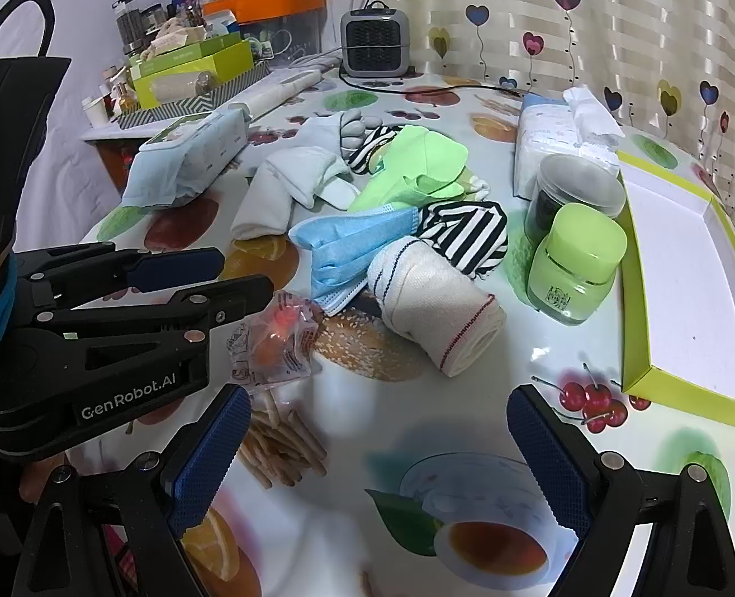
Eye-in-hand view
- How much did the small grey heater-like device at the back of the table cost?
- The photo doesn't show what it cost, so I can't tell.
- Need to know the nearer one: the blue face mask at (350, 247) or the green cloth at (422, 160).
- The blue face mask.
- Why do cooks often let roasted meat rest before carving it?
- Resting helps the meat hold on to its juices when it is cut.
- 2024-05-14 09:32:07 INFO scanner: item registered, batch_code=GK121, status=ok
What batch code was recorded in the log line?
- GK121
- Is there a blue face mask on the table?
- Yes, a blue face mask is lying among the cloth items.
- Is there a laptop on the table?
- No, there isn't one.
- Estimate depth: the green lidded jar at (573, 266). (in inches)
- 6 in.
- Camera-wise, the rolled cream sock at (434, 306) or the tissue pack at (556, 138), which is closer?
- The rolled cream sock.
